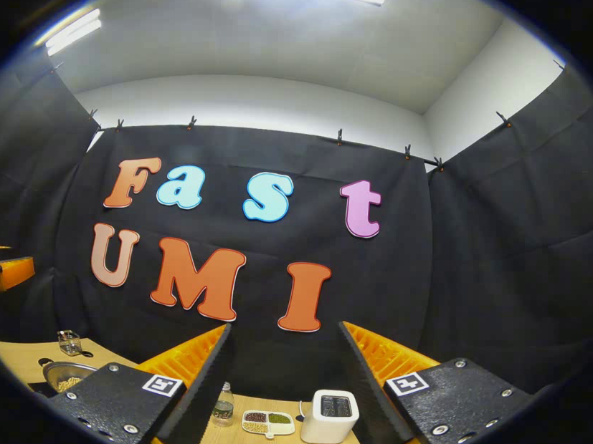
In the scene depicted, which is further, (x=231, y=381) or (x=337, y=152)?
(x=337, y=152)

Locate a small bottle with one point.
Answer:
(223, 406)

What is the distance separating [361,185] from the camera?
1006 mm

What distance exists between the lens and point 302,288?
830mm

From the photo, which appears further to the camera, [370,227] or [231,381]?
[370,227]

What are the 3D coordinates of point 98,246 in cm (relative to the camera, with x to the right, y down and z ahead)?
(-88.7, 10.2, 78.2)

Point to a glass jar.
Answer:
(69, 342)

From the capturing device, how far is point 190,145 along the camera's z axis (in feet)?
3.23

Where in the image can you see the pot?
(67, 376)

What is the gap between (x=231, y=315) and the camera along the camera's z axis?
2.545 ft

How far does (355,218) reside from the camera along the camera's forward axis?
3.116ft

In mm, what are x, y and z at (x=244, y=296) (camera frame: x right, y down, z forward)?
(-184, 301, 800)

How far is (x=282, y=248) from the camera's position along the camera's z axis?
2.858 ft

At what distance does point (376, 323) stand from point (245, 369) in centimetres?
55.0

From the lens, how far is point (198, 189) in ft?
3.06

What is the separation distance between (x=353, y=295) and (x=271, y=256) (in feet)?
1.18

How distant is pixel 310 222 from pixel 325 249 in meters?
0.13

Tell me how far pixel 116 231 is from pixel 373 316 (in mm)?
1165

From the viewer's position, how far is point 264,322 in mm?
776

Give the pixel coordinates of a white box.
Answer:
[330, 415]
